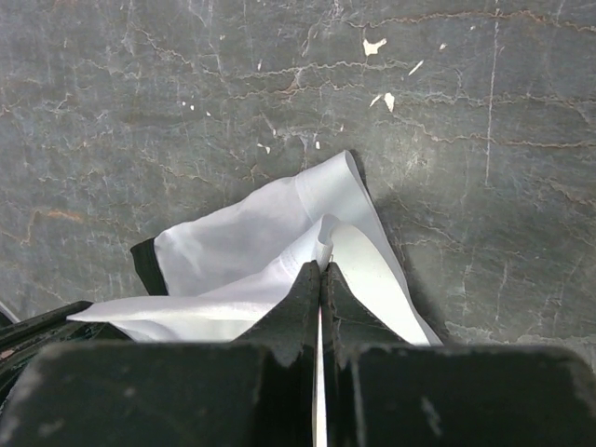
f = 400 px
> Which object lies further away from the lens, the surface at (308, 249) or the white underwear at (239, 247)? Return JSON.
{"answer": "white underwear at (239, 247)"}
> Please tell me whether the surface at (480, 182) or the surface at (156, 250) is farther from the camera. Return JSON.
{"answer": "surface at (156, 250)"}
> For this image, is the camera closer to the surface at (41, 156) or not, when compared with the surface at (240, 194)? Return JSON.
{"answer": false}
> So is the surface at (218, 242) further from the camera than 130 millimeters, would you say? Return JSON.
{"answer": true}
